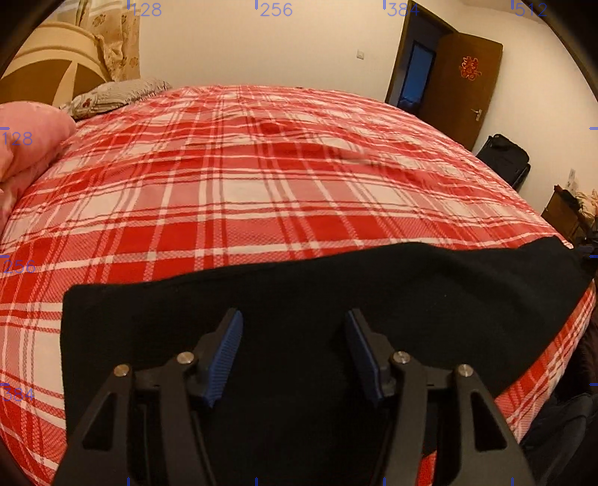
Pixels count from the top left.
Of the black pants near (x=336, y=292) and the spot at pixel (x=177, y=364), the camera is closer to the spot at pixel (x=177, y=364).
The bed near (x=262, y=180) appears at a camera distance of 23.8 cm.
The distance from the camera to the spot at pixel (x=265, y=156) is 28.4 cm.
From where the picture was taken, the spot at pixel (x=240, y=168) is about 25.1 cm away.
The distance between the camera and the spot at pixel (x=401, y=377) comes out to 6.6 cm.
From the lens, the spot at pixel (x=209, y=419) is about 7.9 cm away.
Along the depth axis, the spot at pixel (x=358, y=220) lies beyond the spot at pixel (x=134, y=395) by 15.6 cm.
